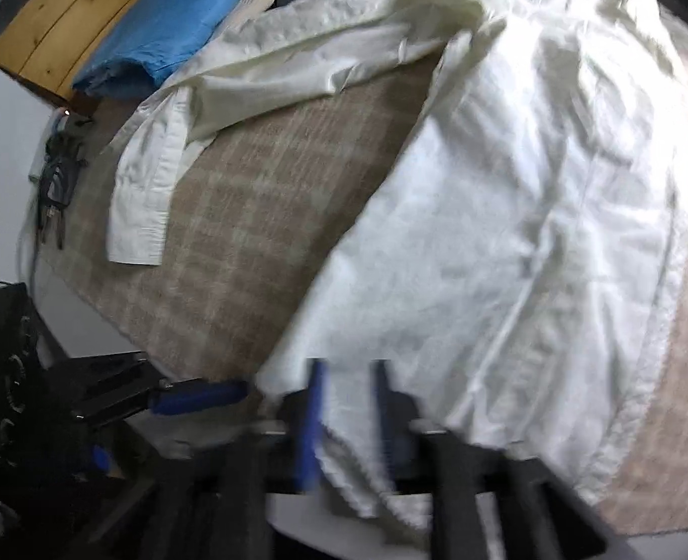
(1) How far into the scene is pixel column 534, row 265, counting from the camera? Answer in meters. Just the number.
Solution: 0.138
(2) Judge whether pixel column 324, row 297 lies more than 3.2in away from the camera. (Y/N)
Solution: Y.
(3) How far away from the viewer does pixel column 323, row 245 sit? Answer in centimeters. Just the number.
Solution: 17.3
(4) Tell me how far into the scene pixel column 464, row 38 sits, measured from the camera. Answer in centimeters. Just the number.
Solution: 15.6
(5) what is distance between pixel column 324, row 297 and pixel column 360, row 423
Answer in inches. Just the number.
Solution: 2.8
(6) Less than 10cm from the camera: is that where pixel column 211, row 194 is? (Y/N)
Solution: N.
